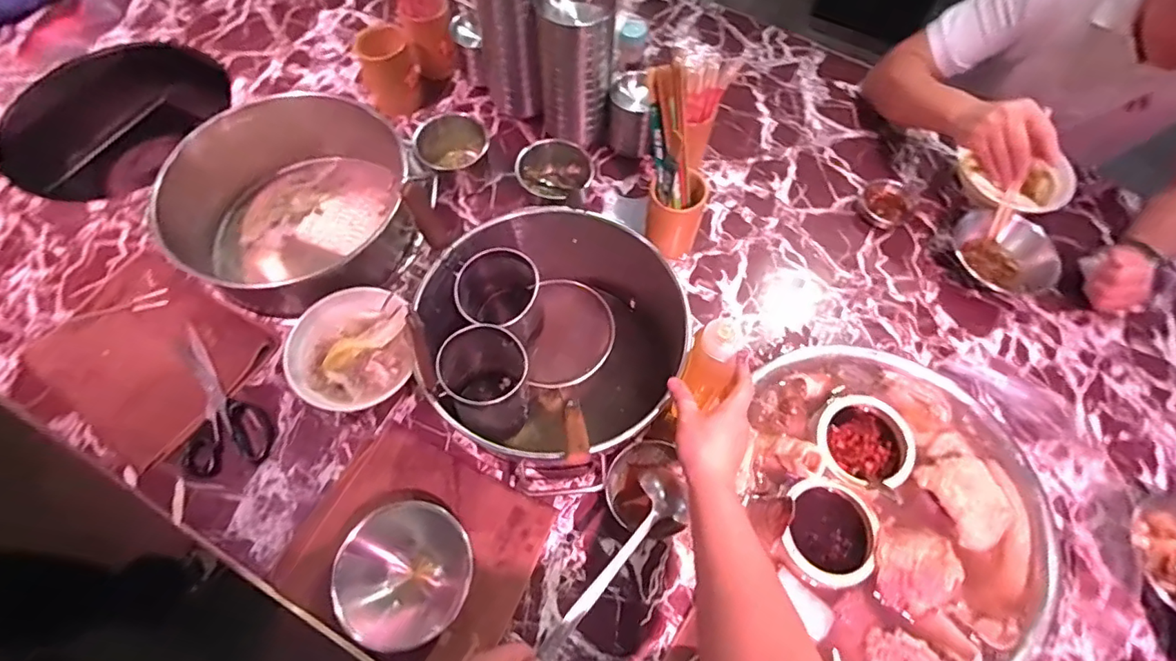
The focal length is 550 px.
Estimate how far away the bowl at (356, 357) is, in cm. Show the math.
Endpoints: (281, 353), (413, 353)
Physical size ≈ 18.1 cm
Size in pixels = 413 − 281 = 132 px
Distance = focal length × physical size / size in pixels = 550 × 18.1 / 132 = 75.4 cm
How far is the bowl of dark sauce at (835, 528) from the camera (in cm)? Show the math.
Endpoints: (829, 480), (829, 589)
Physical size ≈ 13.9 cm
Size in pixels = 589 − 480 = 109 px
Distance = focal length × physical size / size in pixels = 550 × 13.9 / 109 = 70.1 cm
